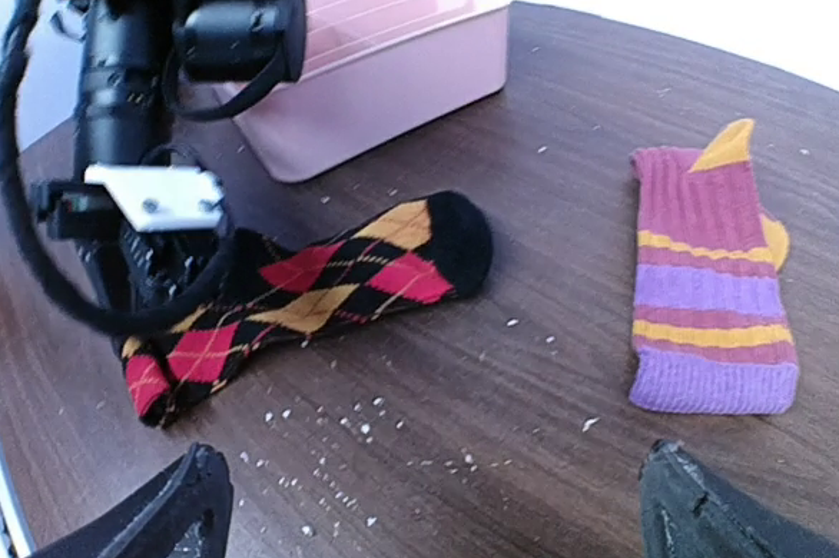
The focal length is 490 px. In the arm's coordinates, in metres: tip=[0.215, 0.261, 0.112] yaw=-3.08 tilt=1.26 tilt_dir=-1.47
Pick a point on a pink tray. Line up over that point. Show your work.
Pink tray: at (407, 46)
Where the gripper would land: (467, 552)
Offset right in the picture ~ -0.017 m
Offset up in the picture ~ 0.294 m
Picture right, in the arm's axes = (cos(yaw), sin(yaw)) = (cos(-3.08), sin(-3.08)) = (-0.998, -0.062)
Picture up, in the arm's axes = (-sin(yaw), cos(yaw)) = (0.062, -0.998)
Move = offset right * picture right + offset up * picture up = -0.017 * (-0.998, -0.062) + 0.294 * (0.062, -0.998) = (0.035, -0.292) m
New position = tip + move = (0.215, 0.261) + (0.035, -0.292) = (0.250, -0.031) m
Length of the move = sqrt(0.035**2 + (-0.292)**2) = 0.294 m
Lined up to begin with (within 0.02 m)? 0.294 >= 0.02, so no
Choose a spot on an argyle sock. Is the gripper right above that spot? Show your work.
Argyle sock: at (423, 253)
Where the gripper would land: (467, 552)
Offset right in the picture ~ -0.015 m
Offset up in the picture ~ 0.157 m
Picture right, in the arm's axes = (cos(yaw), sin(yaw)) = (cos(-3.08), sin(-3.08)) = (-0.998, -0.062)
Picture up, in the arm's axes = (-sin(yaw), cos(yaw)) = (0.062, -0.998)
Move = offset right * picture right + offset up * picture up = -0.015 * (-0.998, -0.062) + 0.157 * (0.062, -0.998) = (0.025, -0.156) m
New position = tip + move = (0.215, 0.261) + (0.025, -0.156) = (0.240, 0.105) m
Length of the move = sqrt(0.025**2 + (-0.156)**2) = 0.158 m
Lined up (within 0.02 m)? 0.158 >= 0.02, so no
